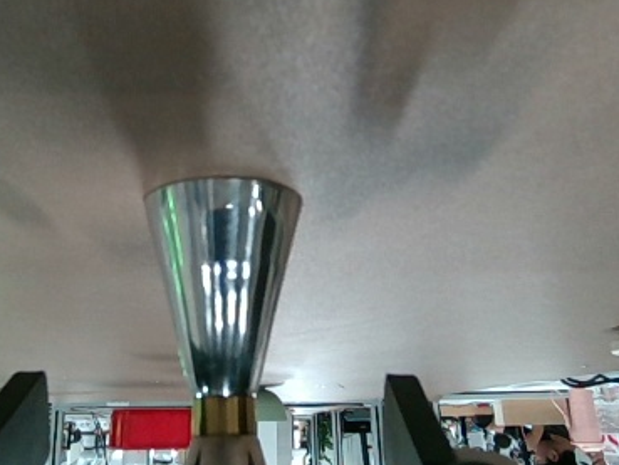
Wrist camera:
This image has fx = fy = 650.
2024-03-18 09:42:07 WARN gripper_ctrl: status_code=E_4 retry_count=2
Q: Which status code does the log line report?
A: E_4
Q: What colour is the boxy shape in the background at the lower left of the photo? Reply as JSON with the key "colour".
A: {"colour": "red"}
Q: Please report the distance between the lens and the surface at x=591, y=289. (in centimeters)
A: 30.8 centimetres
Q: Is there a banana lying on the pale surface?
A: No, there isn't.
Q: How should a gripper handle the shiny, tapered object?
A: Grip gently to avoid slipping or scratching.
